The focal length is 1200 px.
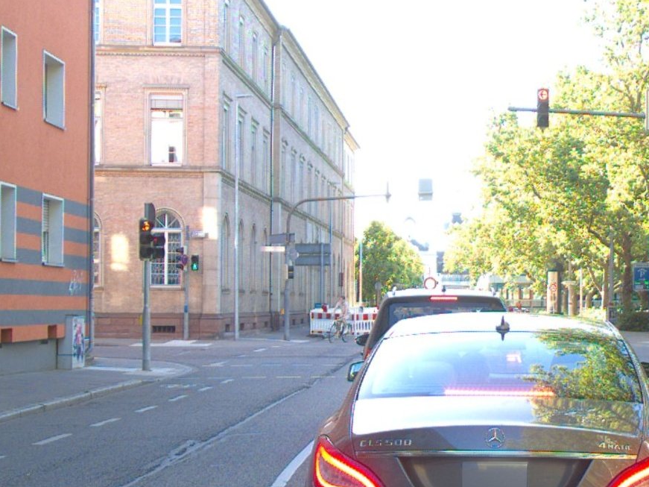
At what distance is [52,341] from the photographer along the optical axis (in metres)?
26.2

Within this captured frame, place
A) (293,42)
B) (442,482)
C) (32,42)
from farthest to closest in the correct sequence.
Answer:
(293,42) > (32,42) > (442,482)

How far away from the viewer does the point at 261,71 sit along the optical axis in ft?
179

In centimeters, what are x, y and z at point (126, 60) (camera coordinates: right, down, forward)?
(-714, -637, 4575)

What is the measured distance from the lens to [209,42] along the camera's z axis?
45.4 metres

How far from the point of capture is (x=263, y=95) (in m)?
54.2

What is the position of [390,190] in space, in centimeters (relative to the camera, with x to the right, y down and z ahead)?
(266, -201, 4840)

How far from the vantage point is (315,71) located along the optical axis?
67142 millimetres

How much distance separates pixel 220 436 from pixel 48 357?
40.0ft

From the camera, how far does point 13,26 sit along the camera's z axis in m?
23.6

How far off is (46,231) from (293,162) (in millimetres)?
38150

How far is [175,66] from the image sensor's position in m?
45.6

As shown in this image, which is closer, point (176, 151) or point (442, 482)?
point (442, 482)

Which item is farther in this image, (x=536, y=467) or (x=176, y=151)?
(x=176, y=151)

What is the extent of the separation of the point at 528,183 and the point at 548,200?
3.00 metres

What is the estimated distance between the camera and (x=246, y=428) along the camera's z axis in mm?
14919

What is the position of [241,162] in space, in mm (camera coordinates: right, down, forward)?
(-3385, -3156, 50596)

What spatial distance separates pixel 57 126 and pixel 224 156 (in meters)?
20.7

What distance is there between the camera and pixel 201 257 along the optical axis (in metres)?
45.1

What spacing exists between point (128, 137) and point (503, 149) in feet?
101

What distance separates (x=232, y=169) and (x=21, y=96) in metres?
24.1

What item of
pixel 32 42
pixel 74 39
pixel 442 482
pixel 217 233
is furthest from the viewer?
pixel 217 233

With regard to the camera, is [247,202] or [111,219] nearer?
[111,219]
